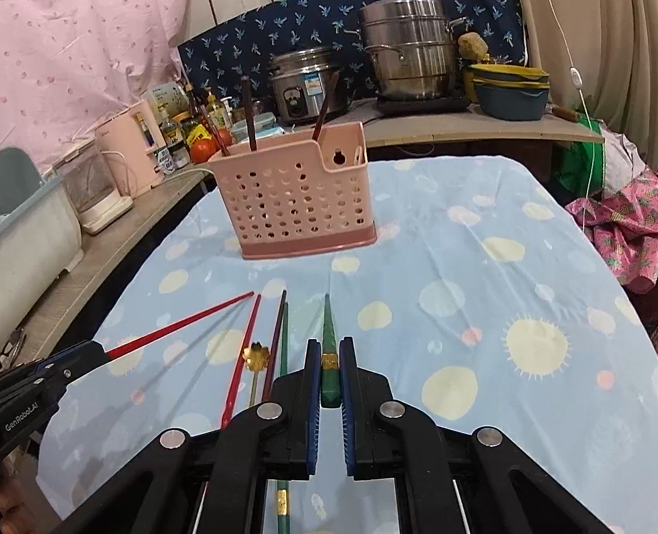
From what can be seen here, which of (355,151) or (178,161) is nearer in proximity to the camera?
(355,151)

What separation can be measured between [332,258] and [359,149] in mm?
141

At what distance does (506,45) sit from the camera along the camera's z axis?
78.2cm

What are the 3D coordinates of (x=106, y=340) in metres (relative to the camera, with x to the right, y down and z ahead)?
(-0.311, 0.101, 0.350)

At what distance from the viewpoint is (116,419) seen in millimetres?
247

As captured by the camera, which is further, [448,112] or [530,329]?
[448,112]

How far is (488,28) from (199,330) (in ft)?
4.187

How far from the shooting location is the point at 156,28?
0.844 metres

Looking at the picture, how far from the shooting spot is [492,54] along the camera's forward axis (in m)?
0.835

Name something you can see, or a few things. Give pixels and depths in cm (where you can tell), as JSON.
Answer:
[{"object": "green chopstick", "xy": [328, 337]}, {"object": "pink perforated utensil basket", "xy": [297, 198], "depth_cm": 36.1}]

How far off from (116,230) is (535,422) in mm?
757

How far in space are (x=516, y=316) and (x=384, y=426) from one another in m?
0.246

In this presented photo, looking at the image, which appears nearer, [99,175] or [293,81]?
[99,175]

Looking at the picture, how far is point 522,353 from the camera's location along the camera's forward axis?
22.5 cm

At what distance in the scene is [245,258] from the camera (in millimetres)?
422

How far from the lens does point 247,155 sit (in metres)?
0.328

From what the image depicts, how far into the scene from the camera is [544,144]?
675mm

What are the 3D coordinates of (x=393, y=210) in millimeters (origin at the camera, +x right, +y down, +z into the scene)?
(94, -82, 449)
